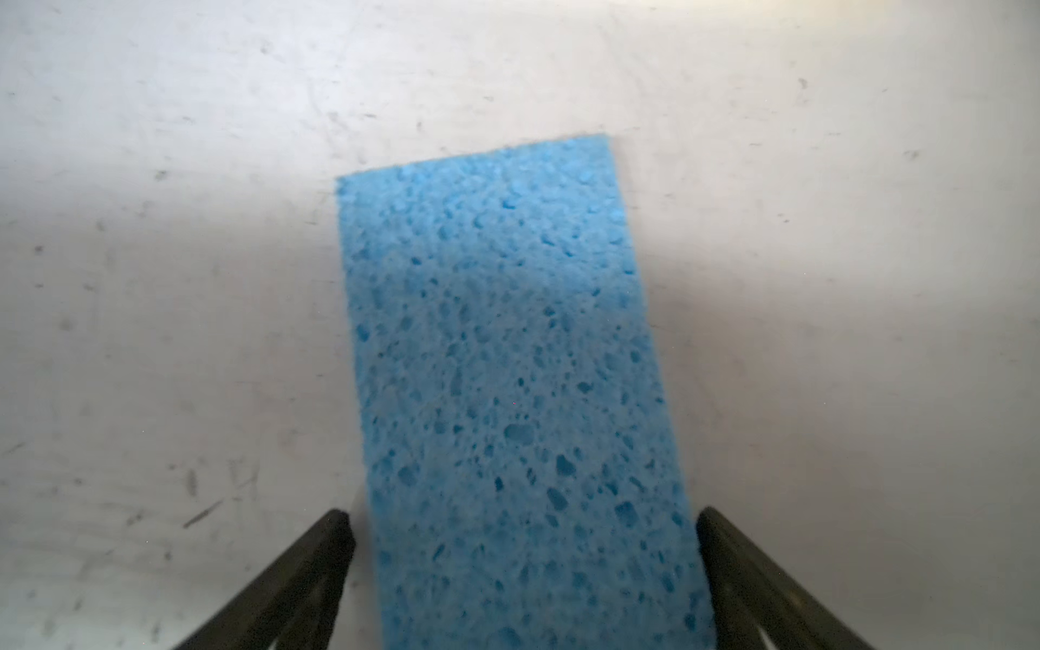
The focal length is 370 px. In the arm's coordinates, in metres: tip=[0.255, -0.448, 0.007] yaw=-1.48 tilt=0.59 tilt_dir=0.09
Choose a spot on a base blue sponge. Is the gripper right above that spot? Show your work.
Base blue sponge: at (536, 535)
Going straight down, the gripper lands at: (514, 528)
Error right in the picture: about 0.005 m
Error up in the picture: about 0.003 m
Picture right, in the arm's axes = (cos(yaw), sin(yaw)) = (cos(-1.48), sin(-1.48)) = (0.091, -0.996)
Picture up, in the arm's axes = (-sin(yaw), cos(yaw)) = (0.996, 0.091)
Move = error right * picture right + error up * picture up = 0.005 * (0.091, -0.996) + 0.003 * (0.996, 0.091) = (0.003, -0.005) m
Target = tip + move = (0.255, -0.448) + (0.003, -0.005) = (0.258, -0.453) m
Length of the move = sqrt(0.003^2 + (-0.005)^2) = 0.006 m
Lined up (within 0.02 m)? 0.006 < 0.02, so yes
